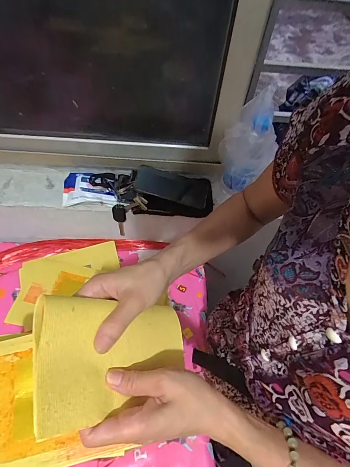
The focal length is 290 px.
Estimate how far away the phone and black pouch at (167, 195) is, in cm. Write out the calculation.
Edge pixels: (133, 187), (212, 192)
True span ~ 18.7 cm
Apparent span = sqrt((212 - 133)**2 + (192 - 187)**2) = 79 px
Distance from the camera = focal length * true span / apparent span = 290 * 18.7 / 79 = 68.6 cm
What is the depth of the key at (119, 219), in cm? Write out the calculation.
Edge pixels: (121, 204), (121, 235)
True span ~ 7.5 cm
Apparent span = 235 - 204 = 31 px
Distance from the camera = focal length * true span / apparent span = 290 * 7.5 / 31 = 70.2 cm
